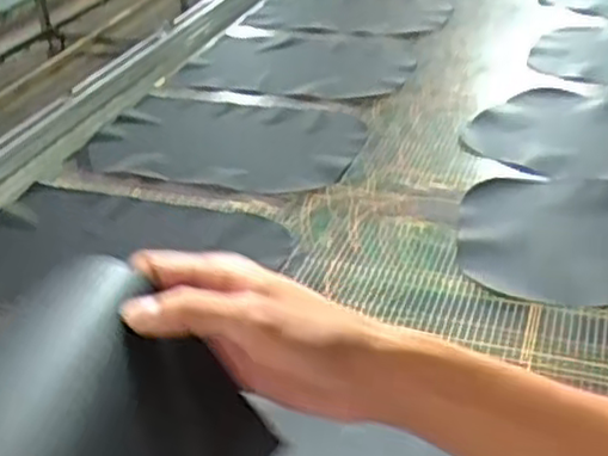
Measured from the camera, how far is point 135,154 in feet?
4.837

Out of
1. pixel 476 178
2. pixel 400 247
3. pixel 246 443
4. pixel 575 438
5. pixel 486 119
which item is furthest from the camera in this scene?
pixel 486 119

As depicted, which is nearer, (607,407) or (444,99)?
(607,407)

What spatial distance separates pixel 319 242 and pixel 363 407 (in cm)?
77.0

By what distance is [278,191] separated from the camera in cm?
133.8

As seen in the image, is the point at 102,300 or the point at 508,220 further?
the point at 508,220

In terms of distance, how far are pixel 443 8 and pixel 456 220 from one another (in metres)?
0.980

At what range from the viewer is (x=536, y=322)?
102.0 cm

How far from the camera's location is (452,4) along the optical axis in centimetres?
206.5

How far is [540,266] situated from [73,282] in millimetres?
660

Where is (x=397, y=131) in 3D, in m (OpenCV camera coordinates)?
(0.167, -0.172, 1.475)

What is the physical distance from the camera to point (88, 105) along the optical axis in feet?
5.285

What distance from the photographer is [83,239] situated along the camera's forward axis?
3.913 feet

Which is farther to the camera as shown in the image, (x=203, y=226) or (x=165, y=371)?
(x=203, y=226)

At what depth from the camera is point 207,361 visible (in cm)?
41.6

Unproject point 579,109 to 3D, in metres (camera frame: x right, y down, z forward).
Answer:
(0.538, -0.232, 1.608)

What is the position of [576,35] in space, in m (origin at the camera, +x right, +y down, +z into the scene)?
(0.658, -0.466, 1.993)

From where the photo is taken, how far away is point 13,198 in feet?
4.454

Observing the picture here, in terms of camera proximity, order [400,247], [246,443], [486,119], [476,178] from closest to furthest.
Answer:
[246,443]
[400,247]
[476,178]
[486,119]

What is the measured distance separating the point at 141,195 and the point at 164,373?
95.2 cm

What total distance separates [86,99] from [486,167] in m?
0.789

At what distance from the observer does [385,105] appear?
153.9cm

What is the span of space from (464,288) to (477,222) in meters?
0.161
